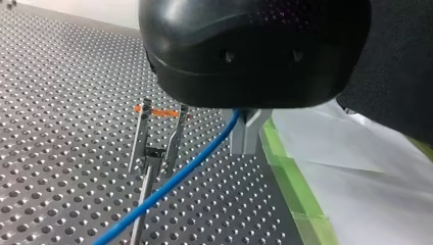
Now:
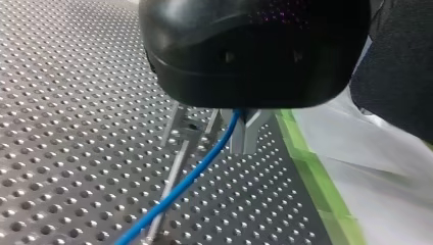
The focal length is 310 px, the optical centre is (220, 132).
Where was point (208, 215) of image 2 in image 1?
[186, 225]
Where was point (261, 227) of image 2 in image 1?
[236, 231]
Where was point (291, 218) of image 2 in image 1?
[264, 222]
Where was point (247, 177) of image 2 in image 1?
[225, 186]
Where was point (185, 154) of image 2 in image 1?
[149, 177]
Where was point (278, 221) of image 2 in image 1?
[252, 224]
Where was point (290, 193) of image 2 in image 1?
[265, 198]
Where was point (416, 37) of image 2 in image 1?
[390, 37]
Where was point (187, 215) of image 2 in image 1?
[166, 226]
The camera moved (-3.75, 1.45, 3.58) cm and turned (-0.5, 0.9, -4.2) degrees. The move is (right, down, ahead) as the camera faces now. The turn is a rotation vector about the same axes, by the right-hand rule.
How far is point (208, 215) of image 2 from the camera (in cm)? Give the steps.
In image 1: (186, 225)
Lens distortion: small
With the camera's turn undone = (186, 225) rotated by (0.5, -0.9, 4.2) degrees = (175, 219)
Disparity in x = 175 - 208 = -33 px
Pixels from centre = 175 - 220 = -45 px
Depth = (focal length * move right - pixels from centre * move ahead) / disparity = (310 * (-3.75) - (-45) * 3.58) / (-33) = (-1162.5 - (-161.1)) / (-33) = -1001.4 / (-33) = 30.3 cm
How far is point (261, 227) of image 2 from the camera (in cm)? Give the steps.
In image 1: (236, 231)
Lens distortion: small
With the camera's turn undone = (236, 231) rotated by (0.5, -0.9, 4.2) degrees = (224, 229)
Disparity in x = 224 - 261 = -37 px
Pixels from centre = 224 - 220 = 4 px
Depth = (focal length * move right - pixels from centre * move ahead) / disparity = (310 * (-3.75) - 4 * 3.58) / (-37) = (-1162.5 - 14.32) / (-37) = -1176.82 / (-37) = 31.8 cm
